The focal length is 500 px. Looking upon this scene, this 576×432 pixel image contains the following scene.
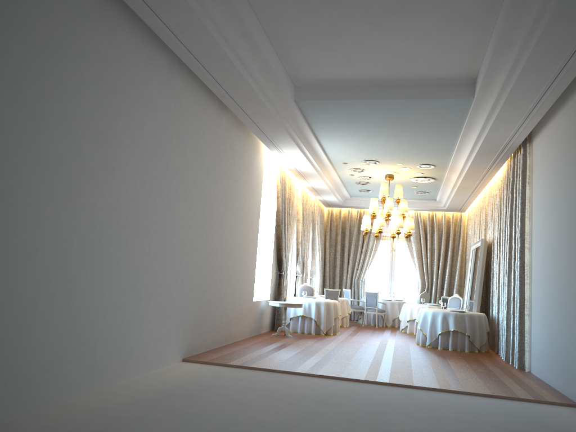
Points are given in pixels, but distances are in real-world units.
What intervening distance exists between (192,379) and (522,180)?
6.95 metres

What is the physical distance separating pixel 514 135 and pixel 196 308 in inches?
243

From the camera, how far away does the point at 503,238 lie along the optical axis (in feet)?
35.9

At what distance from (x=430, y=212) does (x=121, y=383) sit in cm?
1417

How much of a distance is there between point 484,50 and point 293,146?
4.56m

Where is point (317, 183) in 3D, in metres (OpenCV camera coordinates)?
(0.84, -0.93, 14.17)

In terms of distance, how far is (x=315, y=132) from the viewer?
403 inches

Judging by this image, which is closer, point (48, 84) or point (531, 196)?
point (48, 84)

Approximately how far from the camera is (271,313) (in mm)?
12440

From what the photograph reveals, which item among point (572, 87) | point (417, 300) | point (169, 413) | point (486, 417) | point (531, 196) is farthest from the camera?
point (417, 300)

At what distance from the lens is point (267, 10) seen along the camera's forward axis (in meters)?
6.15

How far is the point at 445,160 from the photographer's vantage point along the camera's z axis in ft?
38.5

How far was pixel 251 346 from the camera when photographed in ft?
30.8

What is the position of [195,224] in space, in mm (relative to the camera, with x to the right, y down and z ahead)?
(-1437, 127, 7746)

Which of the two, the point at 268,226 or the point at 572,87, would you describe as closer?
the point at 572,87

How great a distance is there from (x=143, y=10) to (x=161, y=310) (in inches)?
148

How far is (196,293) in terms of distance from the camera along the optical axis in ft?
25.8

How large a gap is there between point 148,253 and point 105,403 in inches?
78.5

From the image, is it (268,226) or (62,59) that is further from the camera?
(268,226)

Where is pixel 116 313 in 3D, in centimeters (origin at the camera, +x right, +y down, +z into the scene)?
(-196, 111, 571)

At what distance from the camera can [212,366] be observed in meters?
7.27

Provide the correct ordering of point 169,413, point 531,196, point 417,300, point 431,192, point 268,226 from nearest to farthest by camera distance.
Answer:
point 169,413 → point 531,196 → point 268,226 → point 431,192 → point 417,300

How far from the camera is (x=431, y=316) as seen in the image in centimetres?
1135
